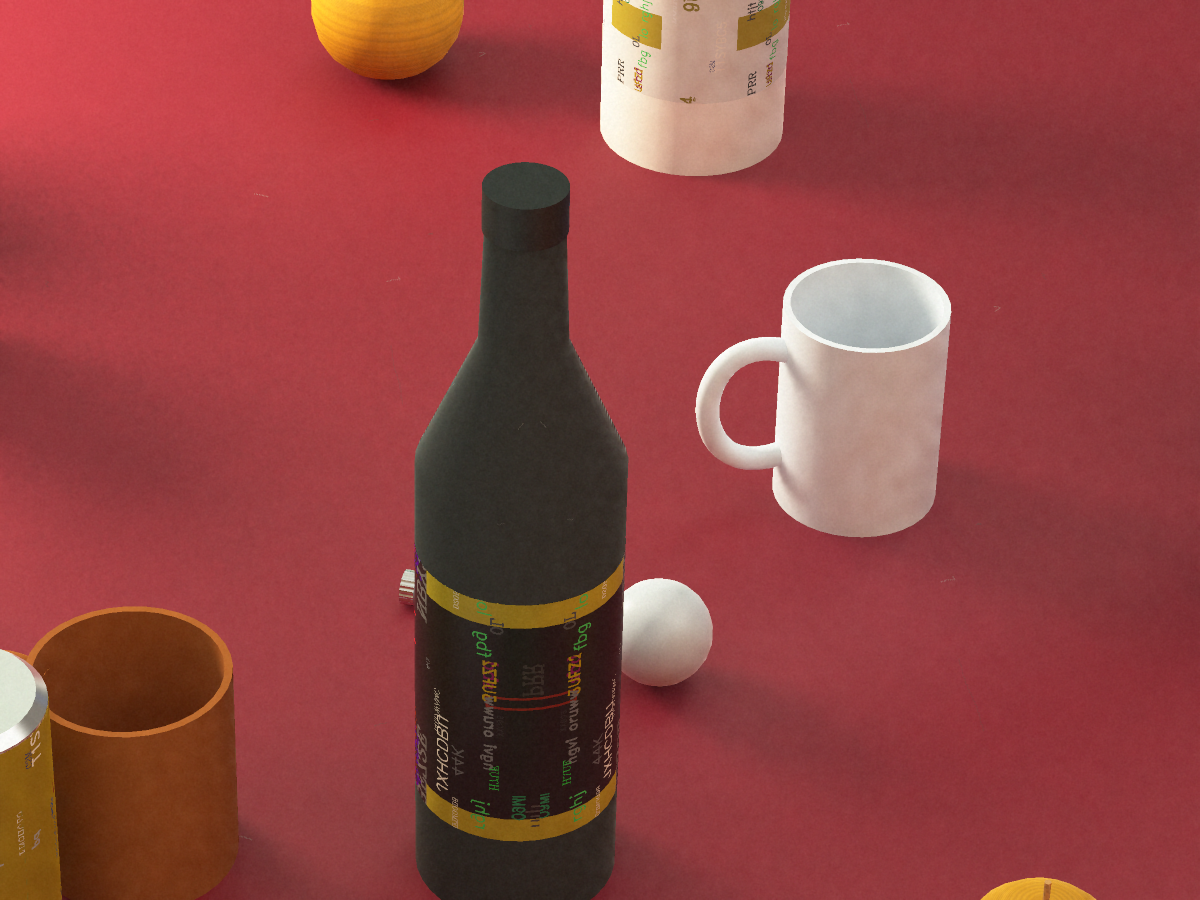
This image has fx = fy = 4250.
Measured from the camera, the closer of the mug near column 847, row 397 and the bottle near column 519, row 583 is the bottle.
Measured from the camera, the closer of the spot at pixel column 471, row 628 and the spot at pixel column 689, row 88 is the spot at pixel column 471, row 628.
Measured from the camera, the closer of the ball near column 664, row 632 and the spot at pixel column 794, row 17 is the ball near column 664, row 632.
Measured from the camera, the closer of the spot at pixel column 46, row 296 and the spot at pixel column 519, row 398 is the spot at pixel column 519, row 398.
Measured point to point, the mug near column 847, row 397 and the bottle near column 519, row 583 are 1 foot apart.
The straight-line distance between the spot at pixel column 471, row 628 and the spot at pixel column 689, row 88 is 2 feet.
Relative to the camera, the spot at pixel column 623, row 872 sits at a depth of 5 feet.
